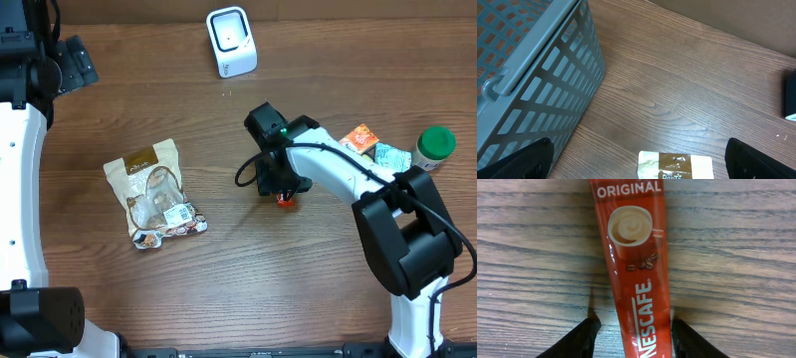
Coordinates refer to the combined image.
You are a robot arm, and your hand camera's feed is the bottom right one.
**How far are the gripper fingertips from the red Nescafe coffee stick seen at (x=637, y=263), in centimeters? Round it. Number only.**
4

